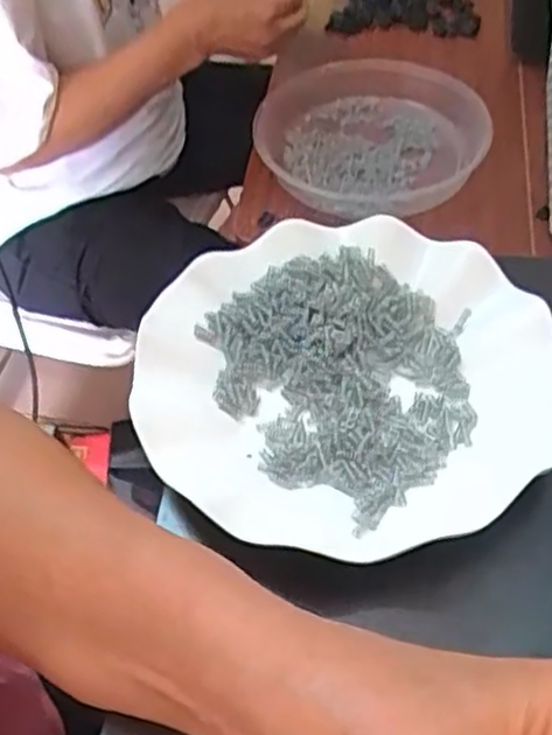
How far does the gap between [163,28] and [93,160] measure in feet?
0.535

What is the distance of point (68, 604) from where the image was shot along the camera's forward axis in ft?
0.833

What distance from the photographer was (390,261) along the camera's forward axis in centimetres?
38.6

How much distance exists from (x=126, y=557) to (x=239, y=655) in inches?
2.42

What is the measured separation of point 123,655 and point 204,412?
0.418 feet

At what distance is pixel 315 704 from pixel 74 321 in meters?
0.822

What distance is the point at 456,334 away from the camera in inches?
14.46

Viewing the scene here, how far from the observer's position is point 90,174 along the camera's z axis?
0.949m

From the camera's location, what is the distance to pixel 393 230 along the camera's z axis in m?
0.390

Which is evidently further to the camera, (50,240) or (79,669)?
(50,240)

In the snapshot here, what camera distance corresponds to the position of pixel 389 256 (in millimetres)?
385

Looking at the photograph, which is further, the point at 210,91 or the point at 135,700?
the point at 210,91

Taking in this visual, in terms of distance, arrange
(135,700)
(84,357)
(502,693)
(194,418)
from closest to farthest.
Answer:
(502,693)
(135,700)
(194,418)
(84,357)

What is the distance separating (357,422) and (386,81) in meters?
0.674

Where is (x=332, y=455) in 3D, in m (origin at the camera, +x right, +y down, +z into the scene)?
(0.024, 0.038, 0.322)

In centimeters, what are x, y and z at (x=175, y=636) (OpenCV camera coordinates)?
(-3.0, 7.9, 22.1)

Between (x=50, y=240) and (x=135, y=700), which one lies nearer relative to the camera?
(x=135, y=700)

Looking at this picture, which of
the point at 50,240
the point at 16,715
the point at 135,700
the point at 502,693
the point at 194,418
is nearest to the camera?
the point at 502,693

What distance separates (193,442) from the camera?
0.328 m

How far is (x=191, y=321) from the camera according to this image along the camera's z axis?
0.369m

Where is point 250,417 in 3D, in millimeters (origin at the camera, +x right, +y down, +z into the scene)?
(-11, 23, 346)

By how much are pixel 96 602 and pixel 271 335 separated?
158 millimetres

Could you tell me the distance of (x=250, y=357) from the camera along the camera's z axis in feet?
1.182
